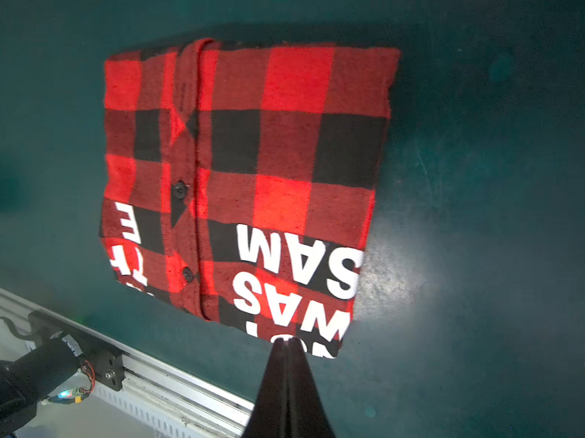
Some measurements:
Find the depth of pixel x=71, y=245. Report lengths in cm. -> 33.3 cm
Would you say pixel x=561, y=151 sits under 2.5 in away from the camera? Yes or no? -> No
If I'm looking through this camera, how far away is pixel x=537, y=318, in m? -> 0.183 m
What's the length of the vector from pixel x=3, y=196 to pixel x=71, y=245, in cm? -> 15.3 cm
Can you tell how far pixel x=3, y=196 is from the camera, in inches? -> 14.1 in
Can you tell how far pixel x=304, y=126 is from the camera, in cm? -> 15.7 cm
